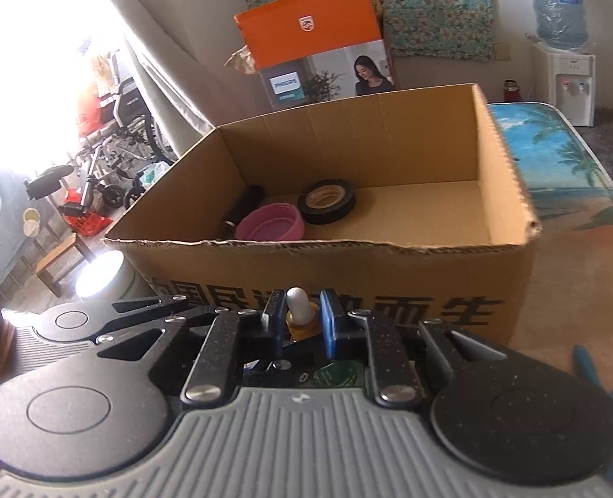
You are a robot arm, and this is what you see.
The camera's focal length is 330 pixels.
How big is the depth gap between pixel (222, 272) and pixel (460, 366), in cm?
15.1
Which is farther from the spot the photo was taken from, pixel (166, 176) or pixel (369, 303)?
pixel (166, 176)
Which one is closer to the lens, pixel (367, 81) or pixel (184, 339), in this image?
pixel (184, 339)
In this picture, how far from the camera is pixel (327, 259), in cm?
17.1
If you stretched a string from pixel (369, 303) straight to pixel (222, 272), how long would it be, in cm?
9.7
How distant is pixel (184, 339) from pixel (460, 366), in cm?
7.0
